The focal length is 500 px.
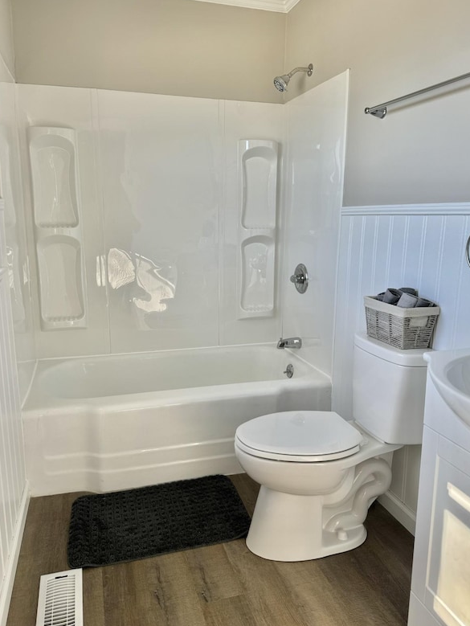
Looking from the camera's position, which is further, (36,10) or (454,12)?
(36,10)

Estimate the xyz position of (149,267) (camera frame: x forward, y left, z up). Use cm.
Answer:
(297, 52, 28)

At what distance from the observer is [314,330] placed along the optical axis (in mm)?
2756

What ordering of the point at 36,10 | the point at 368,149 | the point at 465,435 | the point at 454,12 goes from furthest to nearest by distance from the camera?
the point at 36,10 > the point at 368,149 > the point at 454,12 > the point at 465,435

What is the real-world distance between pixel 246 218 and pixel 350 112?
1003mm

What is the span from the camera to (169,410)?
2371 mm

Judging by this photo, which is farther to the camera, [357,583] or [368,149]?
[368,149]

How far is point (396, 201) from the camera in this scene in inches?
79.4

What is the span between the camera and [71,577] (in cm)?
179

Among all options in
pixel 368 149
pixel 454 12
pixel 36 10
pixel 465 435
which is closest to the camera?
pixel 465 435

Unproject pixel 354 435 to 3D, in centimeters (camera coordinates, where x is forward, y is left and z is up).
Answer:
(190, -46, -46)

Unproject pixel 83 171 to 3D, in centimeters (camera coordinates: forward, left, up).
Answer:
(276, 84, 79)

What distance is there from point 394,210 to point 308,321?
1.02 meters

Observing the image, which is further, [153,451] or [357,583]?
[153,451]

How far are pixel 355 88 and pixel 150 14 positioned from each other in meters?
1.31

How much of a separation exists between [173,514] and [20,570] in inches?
24.5

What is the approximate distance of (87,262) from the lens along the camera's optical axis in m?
2.86

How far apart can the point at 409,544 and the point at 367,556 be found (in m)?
0.20

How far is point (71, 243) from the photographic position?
9.24 feet

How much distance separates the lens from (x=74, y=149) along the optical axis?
2723mm

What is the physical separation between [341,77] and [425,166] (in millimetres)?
759

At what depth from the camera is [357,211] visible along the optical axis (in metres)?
2.23

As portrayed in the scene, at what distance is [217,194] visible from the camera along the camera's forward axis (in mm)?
3010
